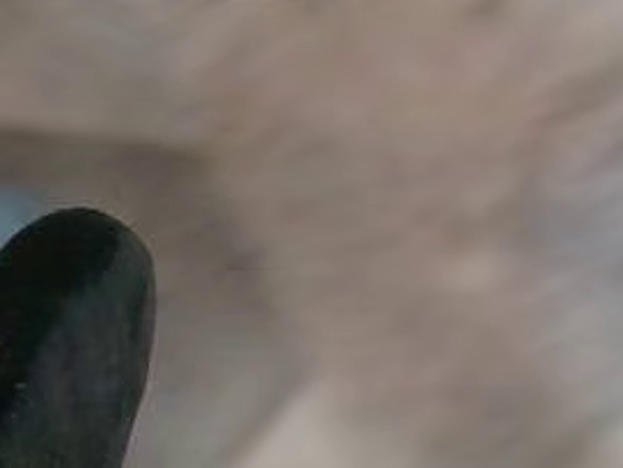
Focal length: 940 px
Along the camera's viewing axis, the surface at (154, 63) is 31.6 inches out.
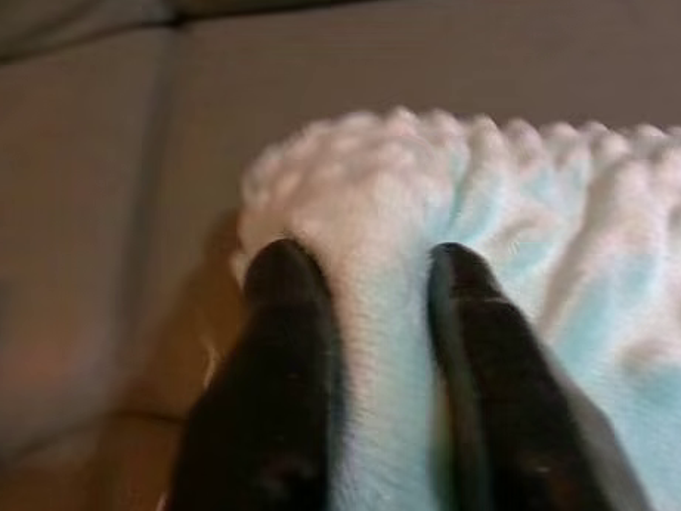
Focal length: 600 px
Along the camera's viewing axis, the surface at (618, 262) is 4.5 inches out.
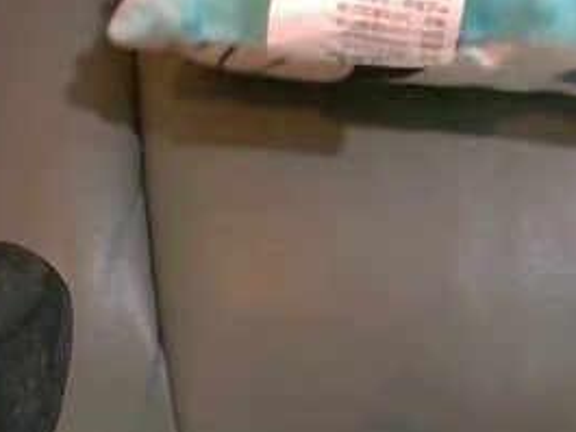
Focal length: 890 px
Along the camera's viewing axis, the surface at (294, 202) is 10.9 inches out.
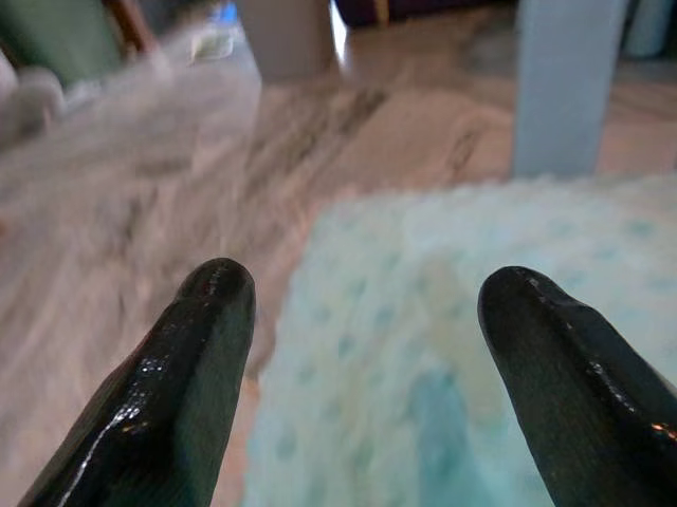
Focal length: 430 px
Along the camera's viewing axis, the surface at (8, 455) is 25.1 inches out.
